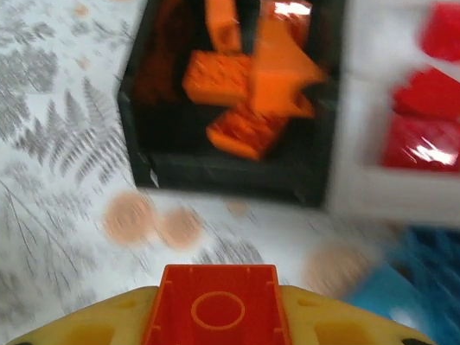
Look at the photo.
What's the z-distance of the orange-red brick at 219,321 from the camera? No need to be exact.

About 0.08m from the camera.

